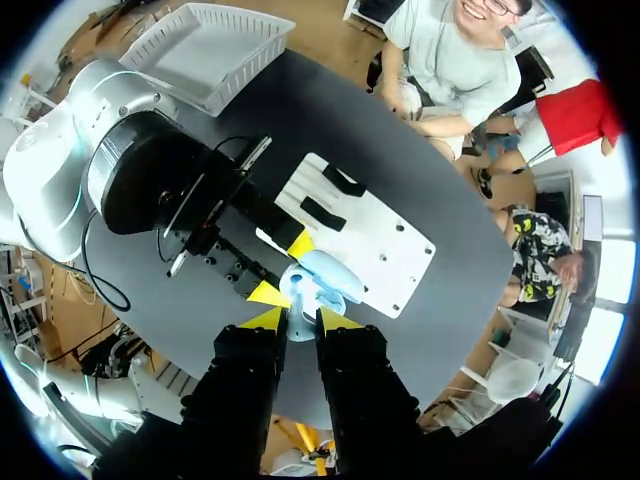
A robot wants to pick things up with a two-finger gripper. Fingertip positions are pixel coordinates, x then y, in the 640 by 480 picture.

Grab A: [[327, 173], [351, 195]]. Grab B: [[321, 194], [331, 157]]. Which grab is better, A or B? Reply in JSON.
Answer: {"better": "B", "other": "too_narrow"}

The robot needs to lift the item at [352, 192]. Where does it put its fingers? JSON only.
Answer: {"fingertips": [[333, 194], [346, 172]]}

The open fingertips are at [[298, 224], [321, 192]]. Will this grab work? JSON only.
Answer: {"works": true}

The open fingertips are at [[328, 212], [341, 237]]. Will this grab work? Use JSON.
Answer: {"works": false, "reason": "slips"}

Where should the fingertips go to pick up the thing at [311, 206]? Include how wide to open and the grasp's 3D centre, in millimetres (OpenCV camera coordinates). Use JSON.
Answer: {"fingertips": [[312, 226], [327, 203]], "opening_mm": 42, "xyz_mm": [17, -28, 321]}

